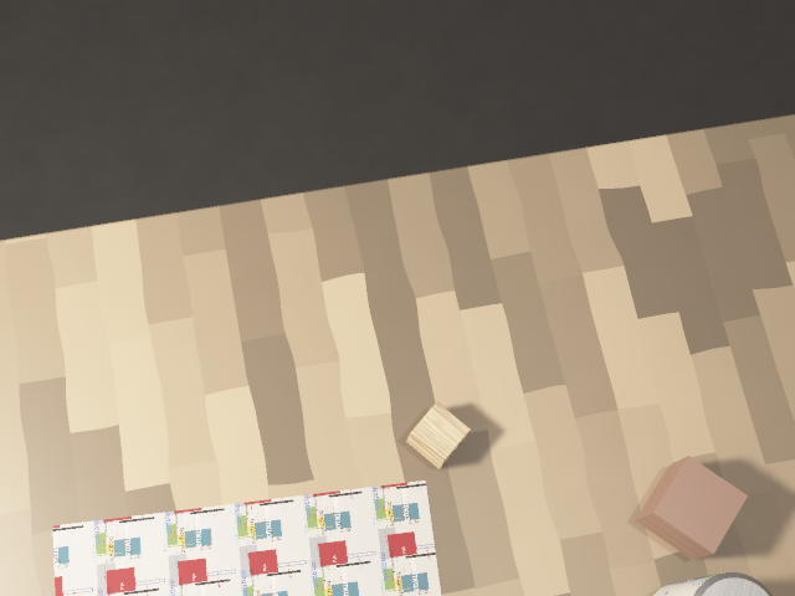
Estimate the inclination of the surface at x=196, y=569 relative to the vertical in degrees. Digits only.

90

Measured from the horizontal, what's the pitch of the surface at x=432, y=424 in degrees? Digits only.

0

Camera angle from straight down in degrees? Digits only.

18

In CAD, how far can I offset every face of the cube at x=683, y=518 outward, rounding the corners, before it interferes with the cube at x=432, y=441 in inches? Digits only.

6

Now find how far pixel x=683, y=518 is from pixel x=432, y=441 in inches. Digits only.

8

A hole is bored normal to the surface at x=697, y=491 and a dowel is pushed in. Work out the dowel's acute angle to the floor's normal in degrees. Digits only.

0

